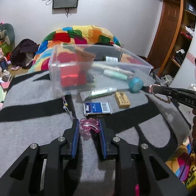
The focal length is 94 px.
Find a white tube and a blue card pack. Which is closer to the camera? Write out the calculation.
White tube: pixel (98, 92), depth ≈ 19.7 cm
Blue card pack: pixel (97, 108), depth ≈ 16.9 cm
Comparison: 16.9 < 19.7
Closer to the camera: blue card pack
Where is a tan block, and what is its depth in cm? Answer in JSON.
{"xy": [122, 99], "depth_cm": 18.7}
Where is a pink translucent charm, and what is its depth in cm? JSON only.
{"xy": [89, 125], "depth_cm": 12.1}
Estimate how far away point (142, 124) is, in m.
0.156
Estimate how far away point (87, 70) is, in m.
0.165
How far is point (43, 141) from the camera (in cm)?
11.9
